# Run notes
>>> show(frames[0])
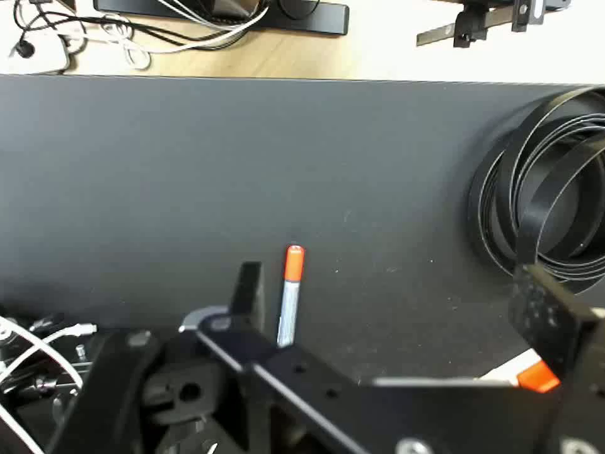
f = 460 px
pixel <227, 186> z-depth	490 mm
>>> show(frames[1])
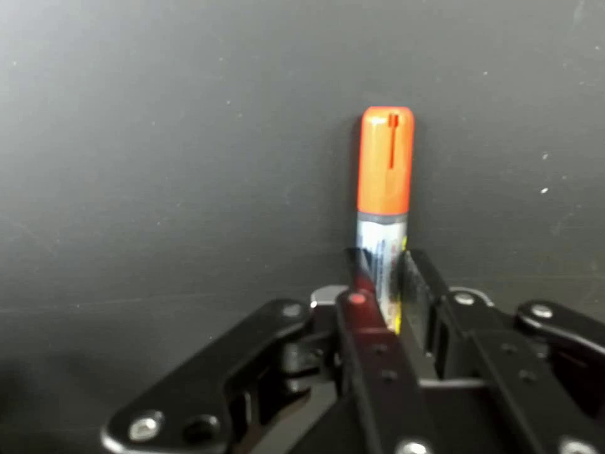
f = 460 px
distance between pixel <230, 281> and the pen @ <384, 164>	77 mm
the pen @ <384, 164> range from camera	161 mm
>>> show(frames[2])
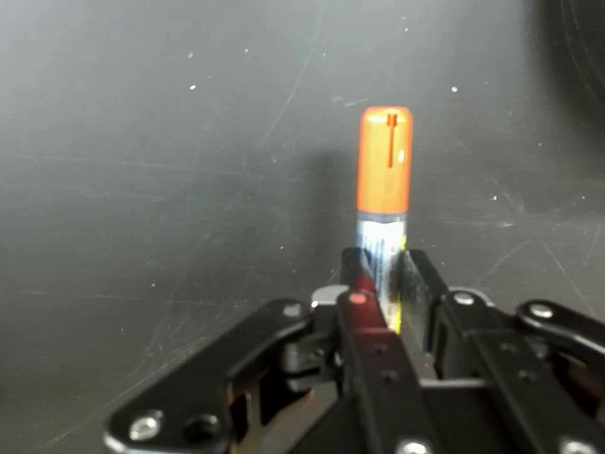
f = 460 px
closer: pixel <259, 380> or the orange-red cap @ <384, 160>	pixel <259, 380>
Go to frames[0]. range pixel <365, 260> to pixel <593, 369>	458 mm
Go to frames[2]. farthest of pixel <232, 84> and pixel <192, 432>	pixel <232, 84>
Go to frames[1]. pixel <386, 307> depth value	177 mm
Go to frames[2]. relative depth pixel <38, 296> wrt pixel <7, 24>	33 mm
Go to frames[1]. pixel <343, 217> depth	181 mm
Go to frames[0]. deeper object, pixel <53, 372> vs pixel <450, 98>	pixel <450, 98>
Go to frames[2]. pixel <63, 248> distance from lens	217 mm
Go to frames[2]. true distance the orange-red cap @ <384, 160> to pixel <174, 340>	147 mm
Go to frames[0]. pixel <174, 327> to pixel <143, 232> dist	116 mm
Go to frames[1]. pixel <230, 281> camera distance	186 mm
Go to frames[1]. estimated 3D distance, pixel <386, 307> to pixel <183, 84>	111 mm
